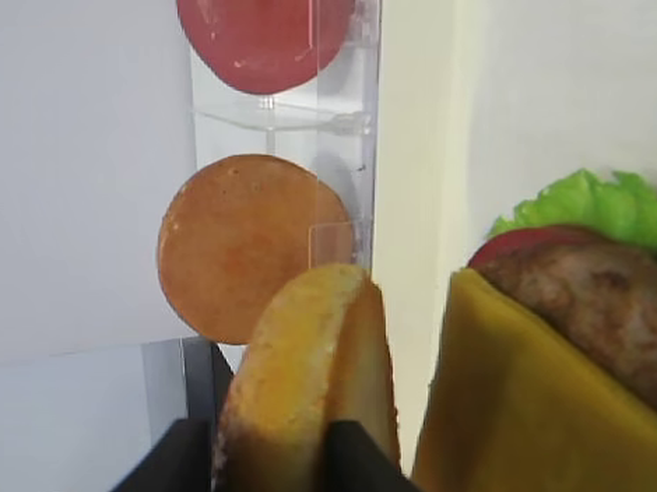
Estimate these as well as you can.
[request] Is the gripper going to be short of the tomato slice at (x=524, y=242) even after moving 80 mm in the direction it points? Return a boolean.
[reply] False
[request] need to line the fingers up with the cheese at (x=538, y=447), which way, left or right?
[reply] Easy: right.
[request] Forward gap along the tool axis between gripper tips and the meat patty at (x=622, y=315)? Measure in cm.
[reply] That'd be 1.5 cm.
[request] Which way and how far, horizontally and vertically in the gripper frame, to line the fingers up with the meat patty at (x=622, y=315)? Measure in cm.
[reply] Shift 6.5 cm right and 2.1 cm up.
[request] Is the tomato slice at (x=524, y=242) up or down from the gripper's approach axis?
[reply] Move the gripper up.
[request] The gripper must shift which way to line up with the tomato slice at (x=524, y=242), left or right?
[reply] My answer: right.
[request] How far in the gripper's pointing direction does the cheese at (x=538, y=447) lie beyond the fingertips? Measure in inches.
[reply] 0.9 in in the pointing direction.
